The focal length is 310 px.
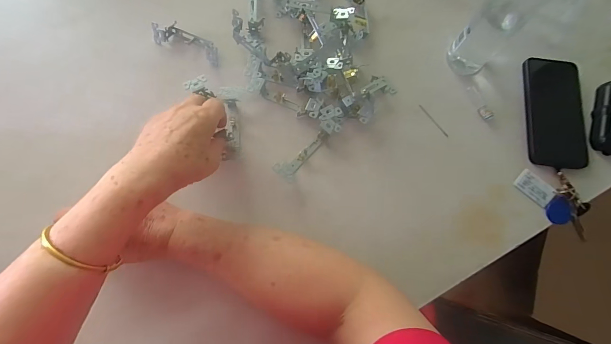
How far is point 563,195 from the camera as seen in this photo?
0.418 metres

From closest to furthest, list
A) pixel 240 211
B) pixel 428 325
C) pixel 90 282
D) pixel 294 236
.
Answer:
pixel 90 282 → pixel 428 325 → pixel 294 236 → pixel 240 211

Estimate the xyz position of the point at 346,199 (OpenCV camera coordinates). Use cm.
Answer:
(5.4, 3.7, 41.4)

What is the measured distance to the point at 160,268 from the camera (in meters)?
0.393

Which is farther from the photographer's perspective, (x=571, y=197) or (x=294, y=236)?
(x=571, y=197)

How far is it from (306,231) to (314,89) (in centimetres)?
19.6

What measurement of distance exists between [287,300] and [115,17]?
0.496 meters

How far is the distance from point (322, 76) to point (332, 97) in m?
0.034

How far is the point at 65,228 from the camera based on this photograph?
24.8 cm

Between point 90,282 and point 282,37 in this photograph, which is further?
point 282,37

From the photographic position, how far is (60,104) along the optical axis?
44.3cm

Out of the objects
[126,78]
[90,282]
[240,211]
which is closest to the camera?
[90,282]

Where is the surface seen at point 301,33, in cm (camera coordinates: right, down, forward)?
(-0.7, -21.3, 47.2)

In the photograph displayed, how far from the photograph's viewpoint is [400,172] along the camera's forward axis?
418 mm

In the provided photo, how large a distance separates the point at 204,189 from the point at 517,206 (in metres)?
0.417

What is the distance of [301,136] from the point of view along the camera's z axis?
43.3 centimetres

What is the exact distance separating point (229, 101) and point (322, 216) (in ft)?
0.672

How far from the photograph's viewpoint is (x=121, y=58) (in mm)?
463

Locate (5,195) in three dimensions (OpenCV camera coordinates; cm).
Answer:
(-39.9, 3.2, 40.1)

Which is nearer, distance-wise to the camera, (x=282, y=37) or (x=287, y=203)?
(x=287, y=203)

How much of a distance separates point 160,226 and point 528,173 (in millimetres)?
481

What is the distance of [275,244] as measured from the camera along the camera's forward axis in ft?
1.122

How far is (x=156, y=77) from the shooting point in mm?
459
